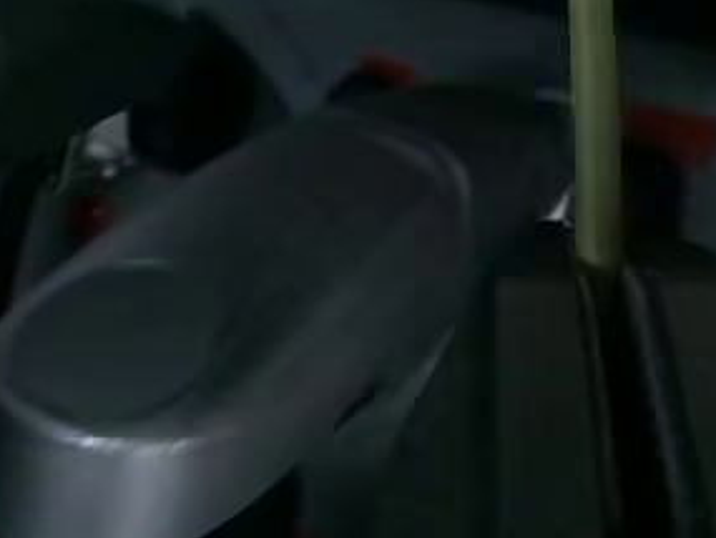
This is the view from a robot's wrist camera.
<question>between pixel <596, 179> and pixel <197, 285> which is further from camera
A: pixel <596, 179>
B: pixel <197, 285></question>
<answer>B</answer>
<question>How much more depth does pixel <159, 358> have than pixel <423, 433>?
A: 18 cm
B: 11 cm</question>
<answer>A</answer>
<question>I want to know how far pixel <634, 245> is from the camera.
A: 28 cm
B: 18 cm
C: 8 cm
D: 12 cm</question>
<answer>C</answer>
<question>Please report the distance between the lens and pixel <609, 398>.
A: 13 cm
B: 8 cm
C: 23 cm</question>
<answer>B</answer>
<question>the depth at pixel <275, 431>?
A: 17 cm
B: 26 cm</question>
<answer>B</answer>
